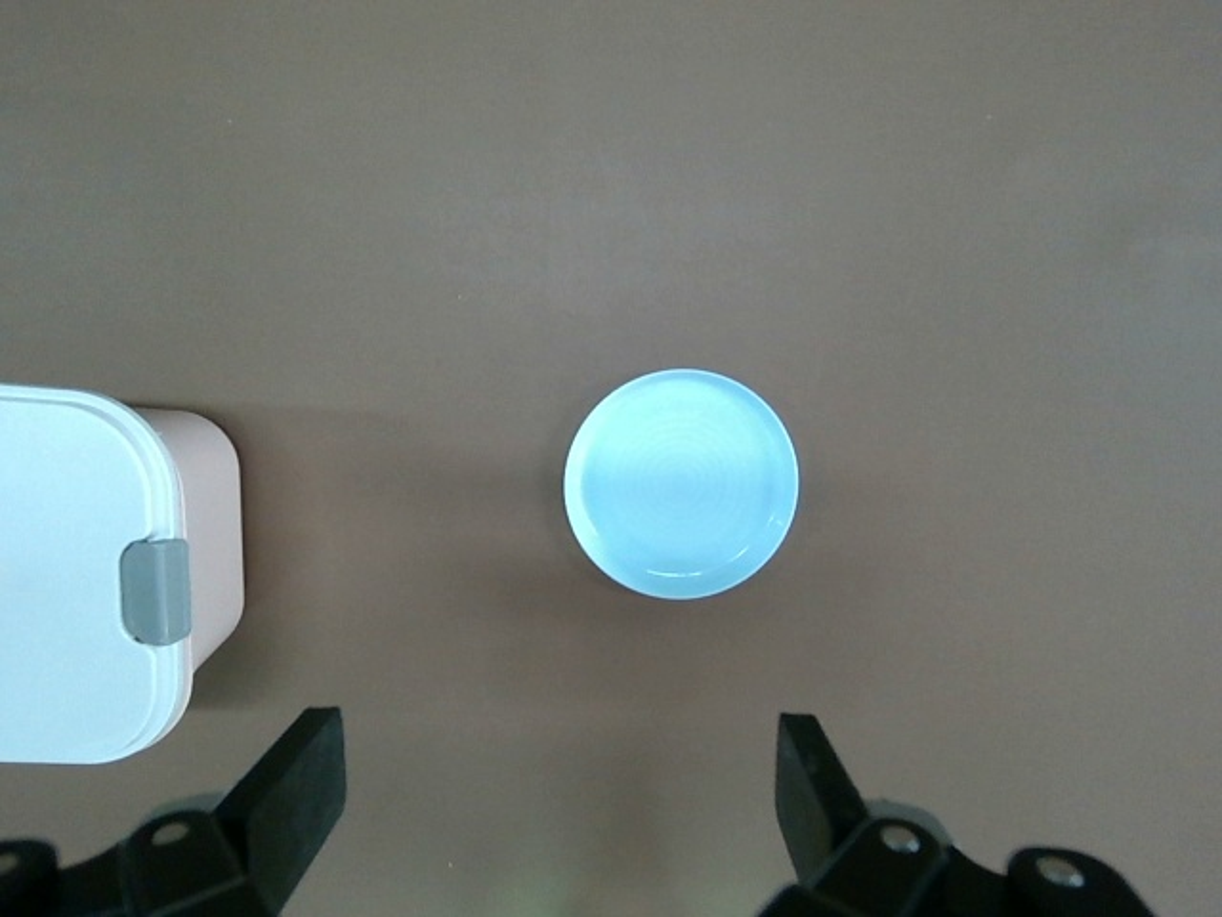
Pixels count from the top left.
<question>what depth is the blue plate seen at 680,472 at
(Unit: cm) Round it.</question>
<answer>~59 cm</answer>
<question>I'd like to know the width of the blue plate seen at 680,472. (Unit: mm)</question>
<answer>~183 mm</answer>
